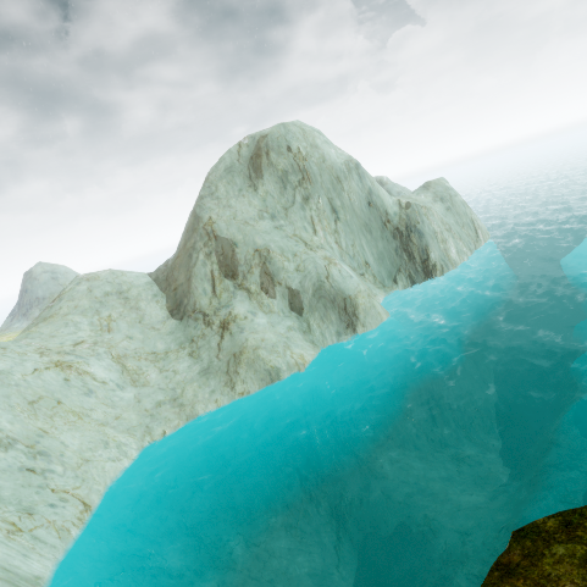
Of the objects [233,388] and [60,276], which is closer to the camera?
[233,388]

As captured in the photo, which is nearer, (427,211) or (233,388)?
(233,388)

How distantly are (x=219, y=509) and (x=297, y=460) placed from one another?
13.1 feet

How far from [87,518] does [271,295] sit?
44.8ft

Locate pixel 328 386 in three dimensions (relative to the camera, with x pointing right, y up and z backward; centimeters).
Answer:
(188, -487, -1993)

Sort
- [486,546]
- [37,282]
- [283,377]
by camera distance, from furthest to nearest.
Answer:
1. [37,282]
2. [283,377]
3. [486,546]

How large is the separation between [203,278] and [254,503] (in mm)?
13264

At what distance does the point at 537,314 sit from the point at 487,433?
15.0 metres

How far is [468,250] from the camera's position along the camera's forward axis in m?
31.2

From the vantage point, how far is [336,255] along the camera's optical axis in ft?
87.8

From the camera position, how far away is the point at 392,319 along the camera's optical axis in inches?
941

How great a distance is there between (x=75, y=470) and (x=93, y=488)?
105cm

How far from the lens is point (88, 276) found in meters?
27.3

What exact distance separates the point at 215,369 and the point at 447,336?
51.1 feet

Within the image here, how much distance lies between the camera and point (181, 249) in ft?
87.1

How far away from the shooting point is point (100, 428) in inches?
692

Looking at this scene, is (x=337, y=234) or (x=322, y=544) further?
(x=337, y=234)

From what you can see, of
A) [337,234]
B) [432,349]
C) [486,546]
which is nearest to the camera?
[486,546]

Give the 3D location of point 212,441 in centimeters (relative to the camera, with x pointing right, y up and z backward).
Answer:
(-377, -704, -1846)

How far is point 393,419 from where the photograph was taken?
2037 cm

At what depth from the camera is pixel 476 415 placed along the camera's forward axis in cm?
2308

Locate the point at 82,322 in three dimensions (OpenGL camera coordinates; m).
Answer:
(-11.86, -1.77, -23.42)

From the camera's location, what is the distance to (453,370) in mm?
23682
